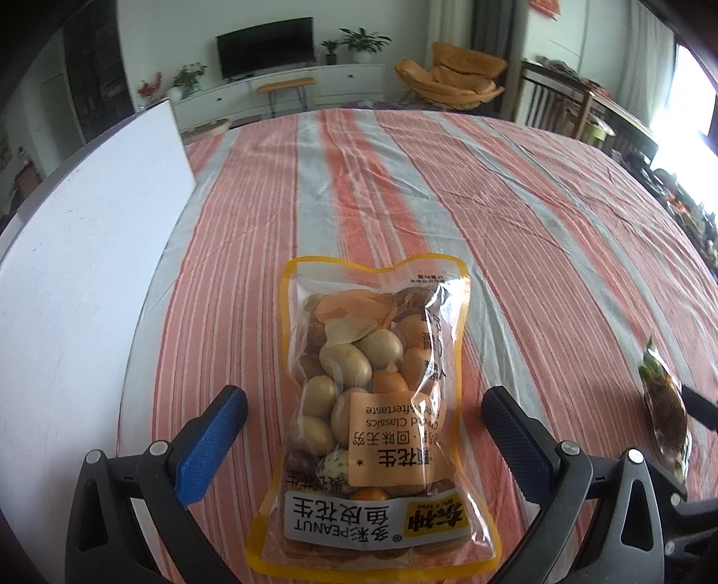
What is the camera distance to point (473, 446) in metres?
0.099

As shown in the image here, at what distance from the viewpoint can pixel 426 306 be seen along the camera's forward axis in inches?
4.45

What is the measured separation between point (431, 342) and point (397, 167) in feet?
0.600

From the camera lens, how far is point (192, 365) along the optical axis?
0.119 m

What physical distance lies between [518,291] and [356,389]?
0.381 feet

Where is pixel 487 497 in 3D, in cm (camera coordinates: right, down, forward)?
(5.1, 7.6, 8.6)

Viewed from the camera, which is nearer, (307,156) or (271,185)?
(271,185)

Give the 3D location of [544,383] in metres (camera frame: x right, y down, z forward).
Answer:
(0.090, 0.037, 0.113)

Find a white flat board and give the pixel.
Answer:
(85, 251)

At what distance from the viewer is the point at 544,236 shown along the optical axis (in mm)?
176

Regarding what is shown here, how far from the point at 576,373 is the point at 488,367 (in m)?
0.057

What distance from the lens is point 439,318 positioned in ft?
0.370

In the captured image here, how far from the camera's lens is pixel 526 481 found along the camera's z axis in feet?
0.210

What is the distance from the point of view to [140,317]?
13.5cm

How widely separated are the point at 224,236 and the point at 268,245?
4.0cm

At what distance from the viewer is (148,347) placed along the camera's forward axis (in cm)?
12.3

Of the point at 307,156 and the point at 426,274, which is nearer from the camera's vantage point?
the point at 426,274

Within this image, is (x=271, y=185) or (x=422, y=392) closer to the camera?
(x=422, y=392)
